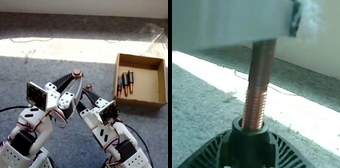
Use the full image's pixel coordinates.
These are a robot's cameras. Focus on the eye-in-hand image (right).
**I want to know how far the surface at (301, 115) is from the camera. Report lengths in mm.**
About 366 millimeters.

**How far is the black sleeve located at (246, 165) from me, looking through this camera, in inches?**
About 4.6 inches.

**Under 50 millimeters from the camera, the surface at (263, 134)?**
No.

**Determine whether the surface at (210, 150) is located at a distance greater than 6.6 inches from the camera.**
No.

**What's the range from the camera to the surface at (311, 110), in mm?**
About 380 millimeters.

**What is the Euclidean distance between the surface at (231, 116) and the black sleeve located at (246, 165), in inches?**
About 9.4 inches.

